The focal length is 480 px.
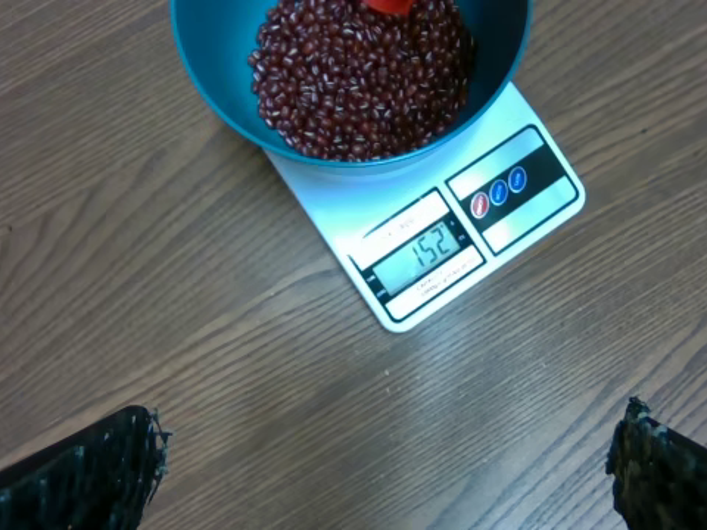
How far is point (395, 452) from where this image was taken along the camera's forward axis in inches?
11.41

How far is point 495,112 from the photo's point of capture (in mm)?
290

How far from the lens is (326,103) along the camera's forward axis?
0.858 feet

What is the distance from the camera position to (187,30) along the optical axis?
0.229 metres

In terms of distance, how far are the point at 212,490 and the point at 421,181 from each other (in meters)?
0.226

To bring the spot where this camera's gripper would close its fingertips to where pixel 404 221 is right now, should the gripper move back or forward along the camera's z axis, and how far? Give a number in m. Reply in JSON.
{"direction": "forward", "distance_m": 0.193}

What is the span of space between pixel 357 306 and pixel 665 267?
20.1 centimetres

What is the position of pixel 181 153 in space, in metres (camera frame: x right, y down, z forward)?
(-0.112, -0.073, 0.324)

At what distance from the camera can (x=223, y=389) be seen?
302mm

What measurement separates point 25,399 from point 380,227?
9.61 inches

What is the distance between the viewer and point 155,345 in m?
0.308

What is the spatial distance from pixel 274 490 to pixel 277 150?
0.664 ft

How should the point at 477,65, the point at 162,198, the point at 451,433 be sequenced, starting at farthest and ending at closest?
the point at 162,198 → the point at 451,433 → the point at 477,65

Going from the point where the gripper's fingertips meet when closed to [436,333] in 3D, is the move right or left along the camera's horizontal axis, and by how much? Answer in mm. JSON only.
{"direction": "right", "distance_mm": 46}

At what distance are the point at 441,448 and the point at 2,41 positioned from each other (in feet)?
1.307

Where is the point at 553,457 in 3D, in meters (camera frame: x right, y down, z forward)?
(0.123, 0.118, 0.283)

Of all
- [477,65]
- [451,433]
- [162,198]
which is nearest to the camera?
[477,65]

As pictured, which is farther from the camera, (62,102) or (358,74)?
(62,102)

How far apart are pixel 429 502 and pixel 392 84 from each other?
245 mm

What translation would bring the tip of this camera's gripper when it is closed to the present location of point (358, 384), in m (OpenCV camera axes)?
(-0.003, 0.040, 0.202)

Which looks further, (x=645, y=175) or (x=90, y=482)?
(x=645, y=175)

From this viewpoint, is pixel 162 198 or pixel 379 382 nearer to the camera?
pixel 379 382

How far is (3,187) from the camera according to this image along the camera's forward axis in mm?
329

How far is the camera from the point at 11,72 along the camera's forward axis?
34.0 centimetres

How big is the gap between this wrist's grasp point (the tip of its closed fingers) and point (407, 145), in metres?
0.196

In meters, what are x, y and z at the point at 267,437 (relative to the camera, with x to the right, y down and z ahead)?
(-0.052, 0.106, 0.296)

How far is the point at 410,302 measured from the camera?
28.5 cm
